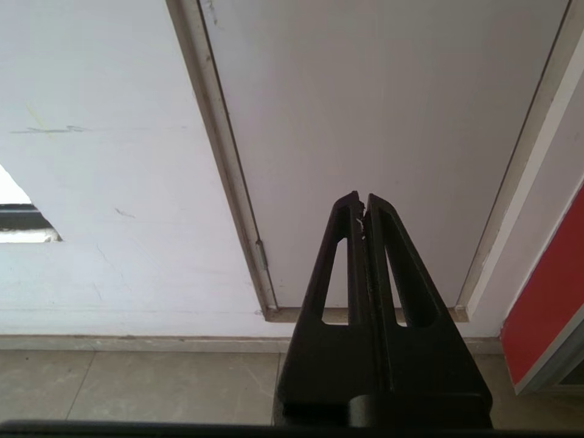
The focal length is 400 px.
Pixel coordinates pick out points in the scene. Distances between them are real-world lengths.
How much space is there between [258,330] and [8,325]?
0.761 m

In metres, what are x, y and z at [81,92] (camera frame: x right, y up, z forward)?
(-0.323, 0.196, 0.646)

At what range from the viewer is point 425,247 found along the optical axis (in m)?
0.880

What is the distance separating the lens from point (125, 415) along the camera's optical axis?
1.154m

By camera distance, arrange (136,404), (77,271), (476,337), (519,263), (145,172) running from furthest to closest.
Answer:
(136,404), (476,337), (77,271), (519,263), (145,172)

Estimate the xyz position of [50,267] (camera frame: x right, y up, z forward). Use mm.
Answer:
(-583, -119, 1015)

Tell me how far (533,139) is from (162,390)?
3.838 ft

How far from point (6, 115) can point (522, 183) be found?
901mm

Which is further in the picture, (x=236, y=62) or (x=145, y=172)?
(x=145, y=172)

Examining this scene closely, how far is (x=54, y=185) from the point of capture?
0.804m

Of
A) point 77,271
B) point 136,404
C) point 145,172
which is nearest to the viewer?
point 145,172

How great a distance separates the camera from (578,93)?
55.0 centimetres

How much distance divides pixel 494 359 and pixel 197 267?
899mm

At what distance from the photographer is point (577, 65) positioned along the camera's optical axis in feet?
1.751

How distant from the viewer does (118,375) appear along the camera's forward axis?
4.126 ft

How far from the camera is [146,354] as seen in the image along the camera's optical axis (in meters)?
1.290

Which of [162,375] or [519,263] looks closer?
[519,263]

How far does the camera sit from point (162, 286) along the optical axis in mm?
1038

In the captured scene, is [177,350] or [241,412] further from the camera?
[177,350]

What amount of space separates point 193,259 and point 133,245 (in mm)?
133

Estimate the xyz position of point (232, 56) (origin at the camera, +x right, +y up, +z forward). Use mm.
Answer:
(-88, 245, 609)

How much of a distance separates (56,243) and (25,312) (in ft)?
1.352

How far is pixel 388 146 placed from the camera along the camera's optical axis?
0.695 metres
